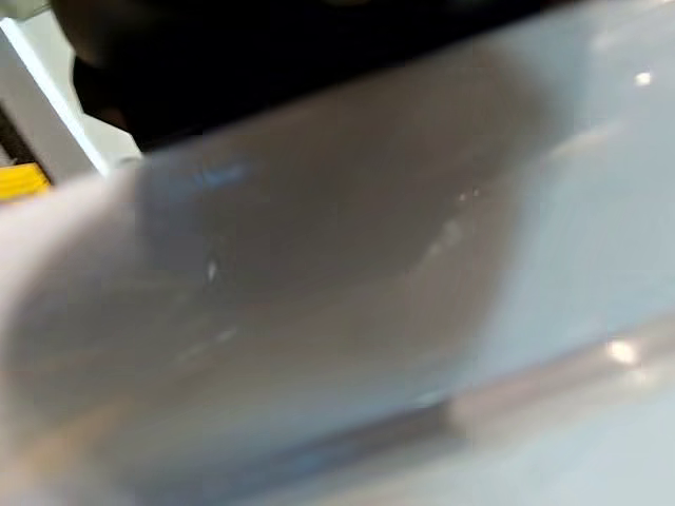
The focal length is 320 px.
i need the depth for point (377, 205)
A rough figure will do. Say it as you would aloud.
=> Six centimetres.
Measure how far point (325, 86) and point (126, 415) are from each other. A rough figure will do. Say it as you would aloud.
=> Nine centimetres.
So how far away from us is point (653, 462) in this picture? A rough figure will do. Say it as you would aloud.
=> Eight centimetres.
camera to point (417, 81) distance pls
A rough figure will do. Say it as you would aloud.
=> Six centimetres.
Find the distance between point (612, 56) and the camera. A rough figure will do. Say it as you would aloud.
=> Seven centimetres.
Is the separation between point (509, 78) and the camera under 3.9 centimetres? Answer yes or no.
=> No.
